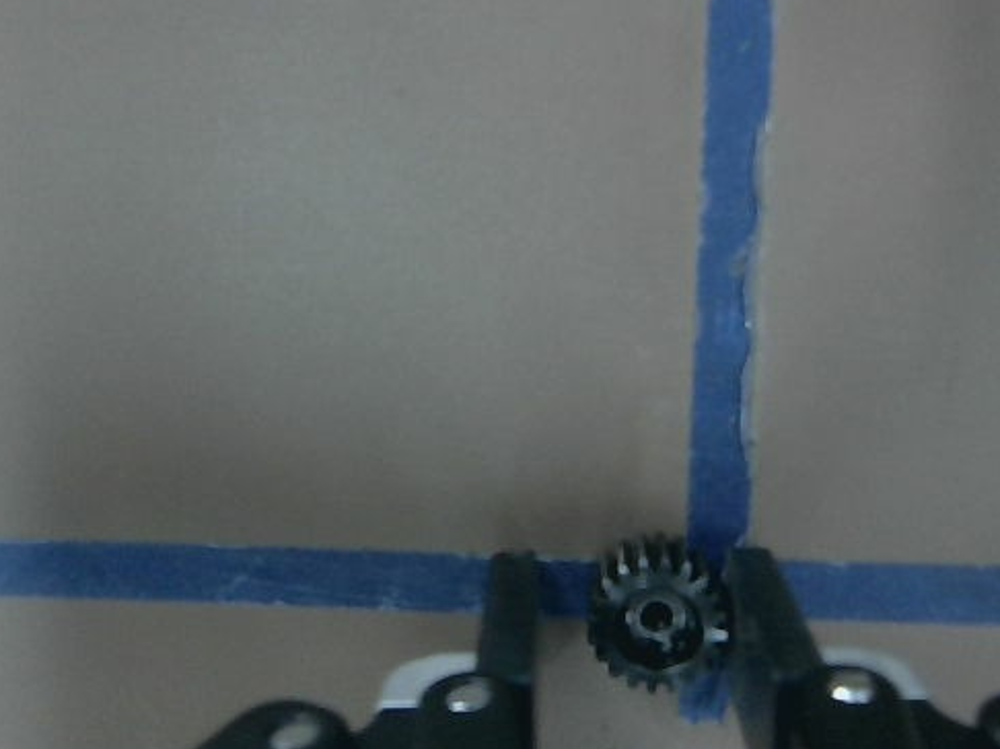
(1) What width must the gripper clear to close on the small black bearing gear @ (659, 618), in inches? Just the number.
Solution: 0.9
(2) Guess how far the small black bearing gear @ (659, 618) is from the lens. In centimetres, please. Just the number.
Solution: 14.9
